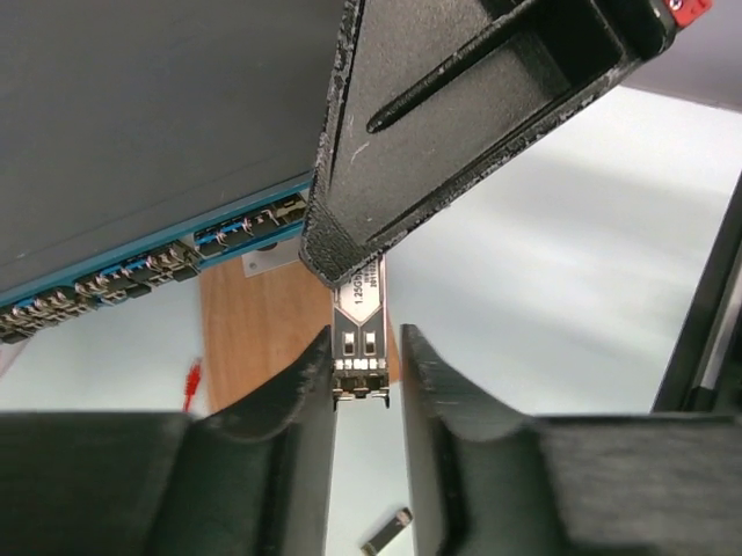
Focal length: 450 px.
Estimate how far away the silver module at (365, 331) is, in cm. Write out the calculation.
Real span ≈ 1.5 cm
Endpoints: (333, 333), (385, 331)
Span in the image = √((385 − 333)² + (333 − 331)²) = 52 px
Depth = focal length × real span ÷ span in the image = 450 × 1.5 ÷ 52 = 13.0 cm
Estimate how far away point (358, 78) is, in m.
0.093
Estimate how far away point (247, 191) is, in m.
0.215
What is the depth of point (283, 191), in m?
0.212
